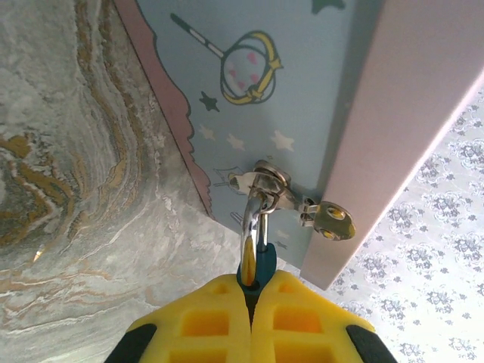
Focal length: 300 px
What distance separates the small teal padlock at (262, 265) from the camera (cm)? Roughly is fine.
Depth: 9cm.
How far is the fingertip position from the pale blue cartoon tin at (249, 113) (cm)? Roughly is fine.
That's about 6cm.
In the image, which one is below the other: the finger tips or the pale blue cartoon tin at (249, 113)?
The finger tips appear below the pale blue cartoon tin at (249, 113) in the image.
